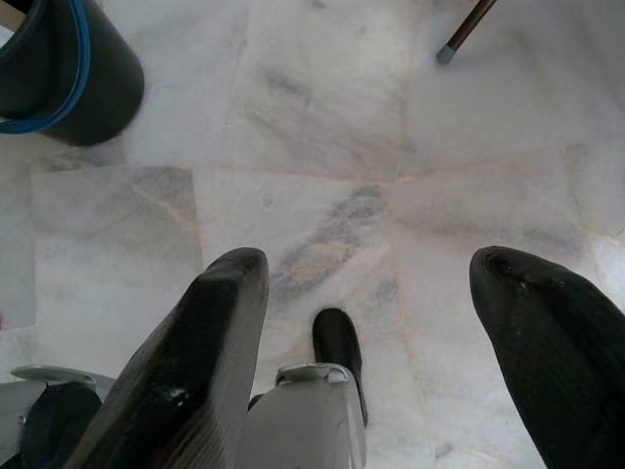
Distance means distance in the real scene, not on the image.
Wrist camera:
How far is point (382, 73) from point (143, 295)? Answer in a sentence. In the real scene, point (382, 73) and point (143, 295) are separated by 58.1 cm, point to point.
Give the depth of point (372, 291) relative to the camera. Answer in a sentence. The photo places point (372, 291) at a depth of 65.4 cm.
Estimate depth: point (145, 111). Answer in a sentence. The estimated depth of point (145, 111) from the camera is 75.0 cm.
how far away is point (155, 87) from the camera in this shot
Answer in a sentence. In this image, the depth of point (155, 87) is roughly 75.4 cm.
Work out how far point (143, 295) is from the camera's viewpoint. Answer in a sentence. The estimated depth of point (143, 295) from the camera is 70.6 cm.
